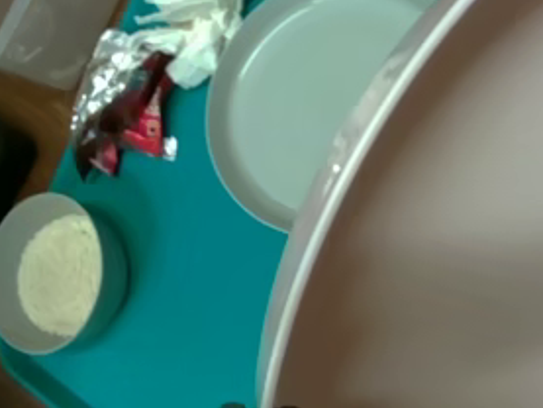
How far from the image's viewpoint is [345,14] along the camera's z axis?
1.450 feet

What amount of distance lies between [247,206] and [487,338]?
0.311m

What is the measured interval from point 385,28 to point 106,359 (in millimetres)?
321

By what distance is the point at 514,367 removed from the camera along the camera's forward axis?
5.76 inches

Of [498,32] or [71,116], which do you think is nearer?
[498,32]

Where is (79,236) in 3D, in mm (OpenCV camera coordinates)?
(-154, 26, 507)

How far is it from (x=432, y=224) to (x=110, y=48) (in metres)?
0.411

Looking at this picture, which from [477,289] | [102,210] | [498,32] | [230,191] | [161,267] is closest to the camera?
[498,32]

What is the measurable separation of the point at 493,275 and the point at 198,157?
368 mm

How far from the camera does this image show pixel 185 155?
0.490 meters

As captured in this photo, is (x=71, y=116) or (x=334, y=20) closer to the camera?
(x=334, y=20)

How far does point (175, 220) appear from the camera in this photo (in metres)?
0.485

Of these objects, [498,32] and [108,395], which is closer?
[498,32]

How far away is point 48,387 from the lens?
1.650 ft

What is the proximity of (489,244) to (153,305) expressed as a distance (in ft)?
1.250

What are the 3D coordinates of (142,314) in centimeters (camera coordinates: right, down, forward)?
(-9.9, 8.5, 48.5)

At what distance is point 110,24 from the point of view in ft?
1.807

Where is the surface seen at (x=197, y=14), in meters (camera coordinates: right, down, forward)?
(-0.054, -0.136, 0.455)

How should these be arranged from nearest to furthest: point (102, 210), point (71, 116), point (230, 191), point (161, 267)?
point (230, 191)
point (161, 267)
point (102, 210)
point (71, 116)

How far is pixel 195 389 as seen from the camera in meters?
0.455

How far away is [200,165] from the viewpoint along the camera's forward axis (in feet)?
1.585

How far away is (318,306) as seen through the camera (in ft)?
0.356

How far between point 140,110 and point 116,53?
0.150 feet
